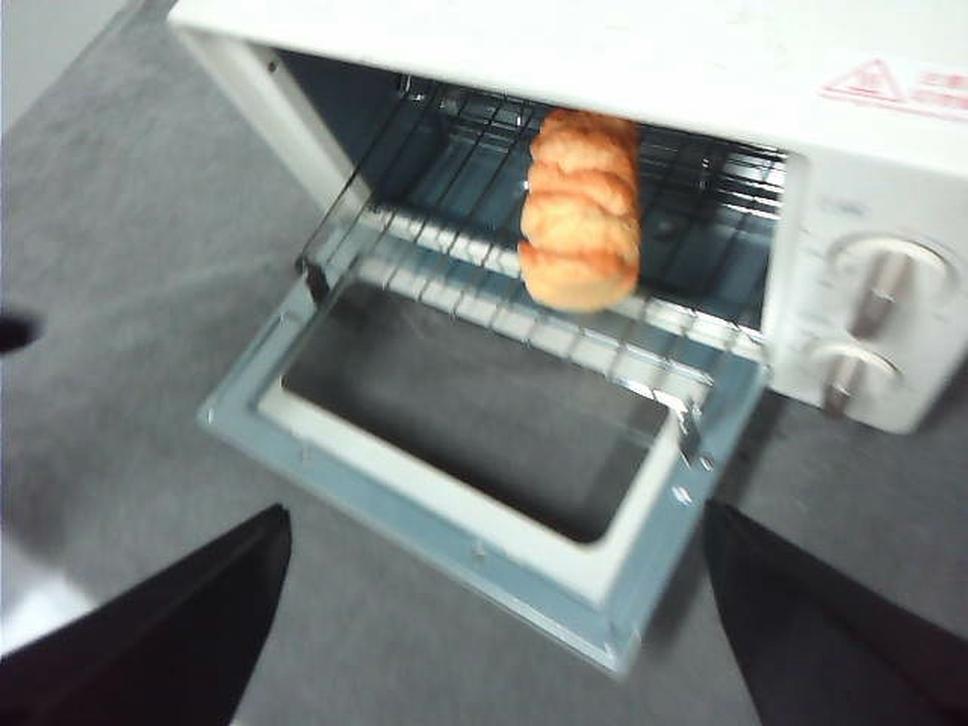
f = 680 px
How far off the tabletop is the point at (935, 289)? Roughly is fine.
156mm
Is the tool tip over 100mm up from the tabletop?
yes
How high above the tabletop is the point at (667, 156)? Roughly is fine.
26mm
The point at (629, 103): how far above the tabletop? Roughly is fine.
206mm
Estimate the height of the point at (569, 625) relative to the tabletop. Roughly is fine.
36mm
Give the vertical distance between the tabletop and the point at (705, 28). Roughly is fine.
208mm
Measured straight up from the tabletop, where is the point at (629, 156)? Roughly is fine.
120mm
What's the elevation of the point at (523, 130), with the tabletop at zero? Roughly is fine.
28mm
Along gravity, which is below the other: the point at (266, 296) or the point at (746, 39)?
the point at (266, 296)
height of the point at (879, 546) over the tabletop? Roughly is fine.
0mm
